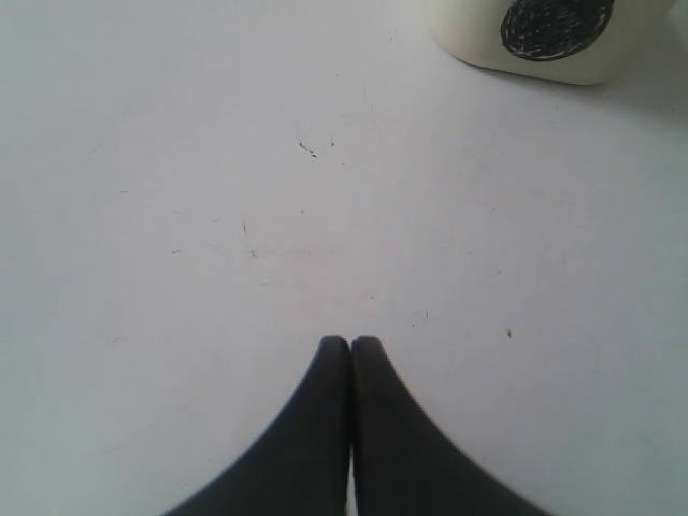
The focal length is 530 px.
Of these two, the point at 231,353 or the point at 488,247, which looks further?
the point at 488,247

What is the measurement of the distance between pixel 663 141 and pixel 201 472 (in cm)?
41.0

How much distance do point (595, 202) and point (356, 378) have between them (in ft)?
1.062

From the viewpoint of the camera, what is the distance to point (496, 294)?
300 millimetres

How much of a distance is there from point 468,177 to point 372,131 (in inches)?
2.87

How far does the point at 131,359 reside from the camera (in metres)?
0.230

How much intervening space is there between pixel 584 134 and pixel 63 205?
0.361 m

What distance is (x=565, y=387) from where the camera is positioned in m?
0.269

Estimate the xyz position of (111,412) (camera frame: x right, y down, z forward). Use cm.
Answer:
(-9.2, 7.1, 21.3)

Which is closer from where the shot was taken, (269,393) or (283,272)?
(269,393)

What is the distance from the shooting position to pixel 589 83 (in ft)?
1.455

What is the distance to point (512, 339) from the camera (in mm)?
282

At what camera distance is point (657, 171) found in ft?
1.302

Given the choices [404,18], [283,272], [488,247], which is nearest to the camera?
[283,272]

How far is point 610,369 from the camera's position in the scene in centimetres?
28.3

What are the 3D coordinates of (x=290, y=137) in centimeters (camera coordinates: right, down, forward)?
(-3.4, -6.4, 35.0)

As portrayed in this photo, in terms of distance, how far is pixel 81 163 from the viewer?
0.304 metres

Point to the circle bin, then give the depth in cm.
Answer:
(538,37), 39.7 cm
